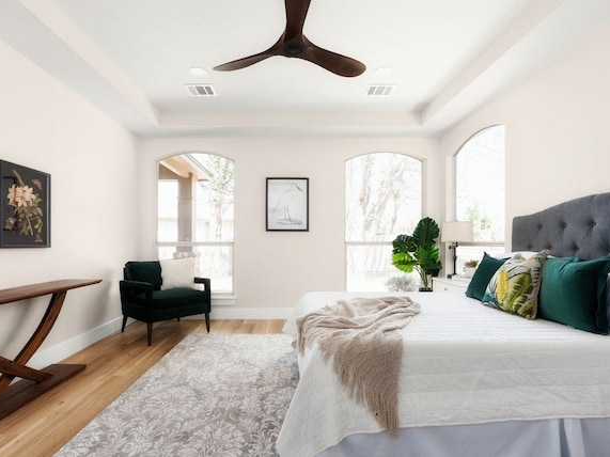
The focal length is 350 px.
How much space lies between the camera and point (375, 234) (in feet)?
16.4

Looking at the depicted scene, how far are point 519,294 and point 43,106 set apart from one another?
3937mm

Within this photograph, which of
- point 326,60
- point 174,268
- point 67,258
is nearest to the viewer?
point 326,60

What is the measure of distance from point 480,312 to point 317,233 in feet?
9.00

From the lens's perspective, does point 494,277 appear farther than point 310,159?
No

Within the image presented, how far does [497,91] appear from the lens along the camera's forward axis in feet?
11.4

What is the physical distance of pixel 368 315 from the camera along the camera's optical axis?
2.18m

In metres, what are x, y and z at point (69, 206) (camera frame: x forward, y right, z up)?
(3.27, -2.28, 0.21)

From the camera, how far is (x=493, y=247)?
3.94 m

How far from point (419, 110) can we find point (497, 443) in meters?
3.80

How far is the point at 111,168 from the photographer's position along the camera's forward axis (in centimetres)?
403

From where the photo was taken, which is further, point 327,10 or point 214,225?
point 214,225

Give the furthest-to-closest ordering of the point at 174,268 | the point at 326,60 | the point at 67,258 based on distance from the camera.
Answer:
the point at 174,268 → the point at 67,258 → the point at 326,60

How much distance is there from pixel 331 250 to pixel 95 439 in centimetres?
347

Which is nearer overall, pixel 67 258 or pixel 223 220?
pixel 67 258

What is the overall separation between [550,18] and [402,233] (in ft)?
9.95

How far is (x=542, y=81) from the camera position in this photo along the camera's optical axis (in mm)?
3019

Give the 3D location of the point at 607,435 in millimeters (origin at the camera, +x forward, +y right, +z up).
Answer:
(1605, 1344, -921)

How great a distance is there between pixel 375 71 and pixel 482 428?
3.07m

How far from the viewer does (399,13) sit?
101 inches

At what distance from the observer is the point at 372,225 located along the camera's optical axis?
5011 millimetres

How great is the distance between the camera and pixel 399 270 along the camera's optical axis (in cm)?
502

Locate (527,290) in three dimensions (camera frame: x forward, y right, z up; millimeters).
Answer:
(2218, 1377, -389)
